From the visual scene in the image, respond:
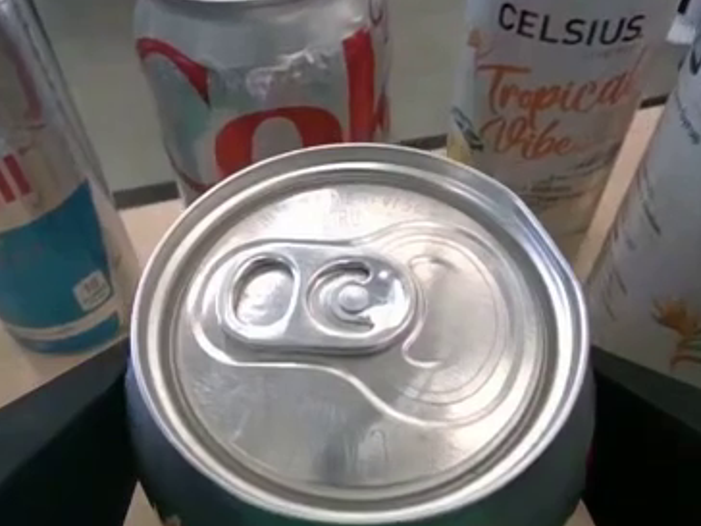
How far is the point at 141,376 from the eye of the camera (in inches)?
3.02

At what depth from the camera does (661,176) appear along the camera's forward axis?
0.116 m

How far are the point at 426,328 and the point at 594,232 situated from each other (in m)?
0.192

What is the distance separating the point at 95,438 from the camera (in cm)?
7.8

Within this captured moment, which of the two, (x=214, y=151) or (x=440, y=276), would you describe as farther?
(x=214, y=151)

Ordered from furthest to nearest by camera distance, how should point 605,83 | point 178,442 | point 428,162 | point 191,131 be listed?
point 605,83
point 191,131
point 428,162
point 178,442

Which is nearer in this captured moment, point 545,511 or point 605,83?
point 545,511

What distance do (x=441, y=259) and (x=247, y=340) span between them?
0.096ft

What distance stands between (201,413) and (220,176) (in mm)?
94

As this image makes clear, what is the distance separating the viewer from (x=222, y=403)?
0.247ft

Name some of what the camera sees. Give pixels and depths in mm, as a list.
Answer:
- held can (357,355): 78 mm

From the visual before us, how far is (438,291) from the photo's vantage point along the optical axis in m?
0.085

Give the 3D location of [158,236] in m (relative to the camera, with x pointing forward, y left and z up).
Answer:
(0.254, 0.079, 0.011)

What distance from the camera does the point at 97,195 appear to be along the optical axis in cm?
19.0

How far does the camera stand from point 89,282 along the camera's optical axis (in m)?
0.197

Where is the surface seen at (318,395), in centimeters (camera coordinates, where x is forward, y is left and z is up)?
(7.6, 0.4, -1.6)

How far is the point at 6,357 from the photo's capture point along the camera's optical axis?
22.1 cm

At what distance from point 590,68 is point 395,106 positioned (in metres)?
1.831
